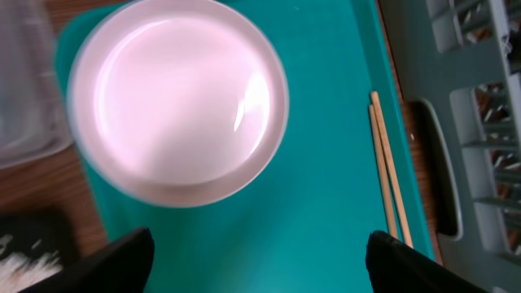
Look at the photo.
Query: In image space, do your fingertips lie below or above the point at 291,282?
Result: The fingertips appear above the point at 291,282 in the picture.
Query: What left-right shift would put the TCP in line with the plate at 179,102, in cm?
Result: With respect to the gripper tips, the lateral displacement of the plate at 179,102 is 7.8 cm to the left.
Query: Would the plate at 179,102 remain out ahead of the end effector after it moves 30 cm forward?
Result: No.
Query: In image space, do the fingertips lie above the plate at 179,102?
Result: No.
